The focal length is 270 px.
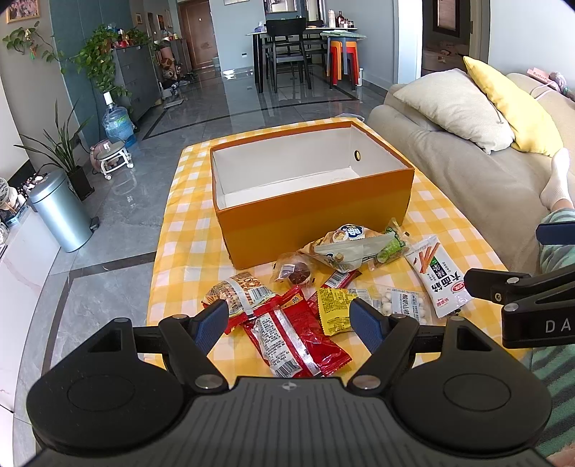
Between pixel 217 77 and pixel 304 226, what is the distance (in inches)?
184.14

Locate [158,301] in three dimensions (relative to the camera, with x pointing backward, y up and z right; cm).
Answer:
(-36.7, -9.2, -20.0)

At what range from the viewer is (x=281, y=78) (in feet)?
10.613

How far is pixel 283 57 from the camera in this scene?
251.9 centimetres

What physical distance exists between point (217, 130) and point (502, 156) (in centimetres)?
197.0

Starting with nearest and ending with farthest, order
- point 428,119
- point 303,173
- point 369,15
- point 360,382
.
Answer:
point 360,382
point 303,173
point 428,119
point 369,15

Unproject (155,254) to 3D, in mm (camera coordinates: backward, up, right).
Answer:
(-1003, -58, -553)

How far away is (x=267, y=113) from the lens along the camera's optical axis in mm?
2180

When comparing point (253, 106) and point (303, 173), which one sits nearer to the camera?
point (303, 173)

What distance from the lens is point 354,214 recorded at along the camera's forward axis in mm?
386

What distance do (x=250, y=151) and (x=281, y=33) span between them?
273.7 cm

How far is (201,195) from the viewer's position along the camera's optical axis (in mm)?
549

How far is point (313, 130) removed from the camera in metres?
0.496

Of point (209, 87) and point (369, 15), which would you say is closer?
point (369, 15)

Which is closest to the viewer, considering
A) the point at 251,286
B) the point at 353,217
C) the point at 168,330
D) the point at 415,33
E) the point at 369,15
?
the point at 168,330

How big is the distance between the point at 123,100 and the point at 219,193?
2.543m

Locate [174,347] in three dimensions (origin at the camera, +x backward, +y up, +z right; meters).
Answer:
(-0.075, -0.034, -0.037)

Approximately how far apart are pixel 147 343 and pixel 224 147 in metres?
0.449

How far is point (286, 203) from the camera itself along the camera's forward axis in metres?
0.340

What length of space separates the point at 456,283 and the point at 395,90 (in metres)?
0.898

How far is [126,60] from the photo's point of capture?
1.902 meters

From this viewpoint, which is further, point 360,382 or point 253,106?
point 253,106

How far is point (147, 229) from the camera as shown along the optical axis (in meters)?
1.132
